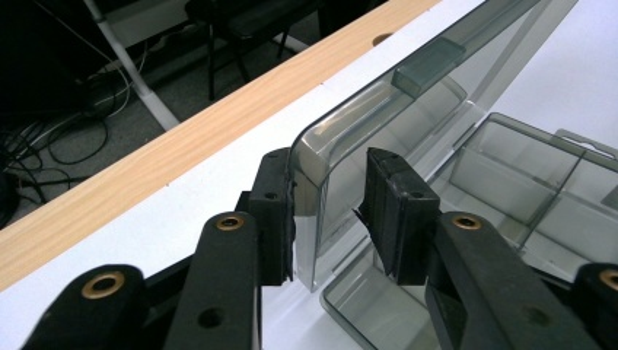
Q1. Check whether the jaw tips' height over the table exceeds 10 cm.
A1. Yes

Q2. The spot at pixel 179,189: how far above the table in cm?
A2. 0.0 cm

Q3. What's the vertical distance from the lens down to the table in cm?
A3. 22.0 cm

